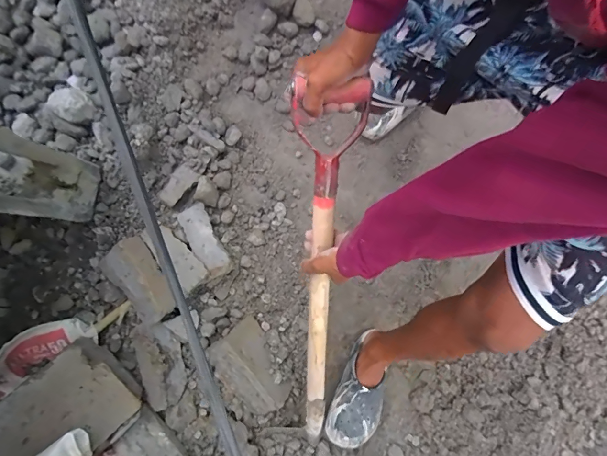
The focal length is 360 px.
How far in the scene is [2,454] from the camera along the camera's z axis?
2.177 feet

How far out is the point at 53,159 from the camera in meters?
0.776

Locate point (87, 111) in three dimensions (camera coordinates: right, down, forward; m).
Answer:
(-0.560, -0.301, 0.892)

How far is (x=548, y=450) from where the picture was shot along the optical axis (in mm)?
824

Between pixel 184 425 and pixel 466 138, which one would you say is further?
pixel 466 138

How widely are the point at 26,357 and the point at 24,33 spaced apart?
925 millimetres

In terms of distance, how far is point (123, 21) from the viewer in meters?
1.026

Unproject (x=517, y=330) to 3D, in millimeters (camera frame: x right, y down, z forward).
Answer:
(246, 118, 433)

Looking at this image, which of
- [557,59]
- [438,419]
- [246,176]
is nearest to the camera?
[557,59]

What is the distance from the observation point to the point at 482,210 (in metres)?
0.275

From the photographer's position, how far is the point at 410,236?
409 millimetres

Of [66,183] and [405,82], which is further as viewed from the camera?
[66,183]

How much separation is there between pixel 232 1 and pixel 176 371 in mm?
1101

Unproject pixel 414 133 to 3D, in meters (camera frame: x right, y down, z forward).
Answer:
(0.320, -0.273, 1.065)

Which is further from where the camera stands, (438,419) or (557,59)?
(438,419)

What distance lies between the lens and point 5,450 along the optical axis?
2.190ft

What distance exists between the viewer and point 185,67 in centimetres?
106.9

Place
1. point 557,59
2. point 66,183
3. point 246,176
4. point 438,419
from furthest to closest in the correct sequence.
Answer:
point 246,176, point 438,419, point 66,183, point 557,59

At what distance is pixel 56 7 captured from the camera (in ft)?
3.354

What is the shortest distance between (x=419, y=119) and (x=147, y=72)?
80.0 cm

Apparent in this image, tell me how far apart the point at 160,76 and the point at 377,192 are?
2.349ft

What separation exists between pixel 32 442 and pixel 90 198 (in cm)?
54.3

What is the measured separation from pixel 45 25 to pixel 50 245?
653mm
